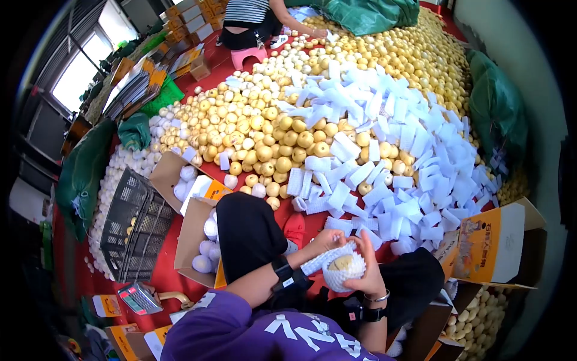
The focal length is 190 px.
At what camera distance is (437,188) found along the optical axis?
0.63 m

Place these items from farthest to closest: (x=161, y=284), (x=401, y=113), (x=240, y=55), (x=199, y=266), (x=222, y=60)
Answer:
(x=222, y=60) > (x=240, y=55) > (x=161, y=284) > (x=401, y=113) > (x=199, y=266)

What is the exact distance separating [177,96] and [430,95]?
1.90 metres

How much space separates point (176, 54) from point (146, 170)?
1.81 meters

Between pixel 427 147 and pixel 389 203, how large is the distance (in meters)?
0.31

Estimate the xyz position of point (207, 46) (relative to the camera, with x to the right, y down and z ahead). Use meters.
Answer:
(-0.998, -1.595, 1.577)

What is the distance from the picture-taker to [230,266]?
1.399ft

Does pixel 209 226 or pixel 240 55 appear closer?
pixel 209 226

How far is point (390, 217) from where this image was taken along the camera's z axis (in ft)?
2.24

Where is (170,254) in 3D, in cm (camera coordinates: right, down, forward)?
(-70.2, 42.4, 83.6)

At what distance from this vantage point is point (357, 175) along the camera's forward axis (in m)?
0.75

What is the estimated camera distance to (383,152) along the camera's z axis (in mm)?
733

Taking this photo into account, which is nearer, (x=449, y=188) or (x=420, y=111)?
(x=449, y=188)

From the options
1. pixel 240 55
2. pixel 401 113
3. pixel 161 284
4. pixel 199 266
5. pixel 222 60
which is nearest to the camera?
pixel 199 266

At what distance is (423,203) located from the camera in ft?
2.14

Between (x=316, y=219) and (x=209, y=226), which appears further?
(x=316, y=219)

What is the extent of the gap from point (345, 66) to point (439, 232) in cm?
95.9

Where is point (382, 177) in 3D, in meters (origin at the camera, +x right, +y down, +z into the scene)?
(0.395, -0.018, 0.736)

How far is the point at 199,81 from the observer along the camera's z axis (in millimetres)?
1390

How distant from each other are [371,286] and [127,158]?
175.2 centimetres

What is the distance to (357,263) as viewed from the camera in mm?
296

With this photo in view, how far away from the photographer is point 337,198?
73.4 cm

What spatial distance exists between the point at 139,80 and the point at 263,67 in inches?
37.35
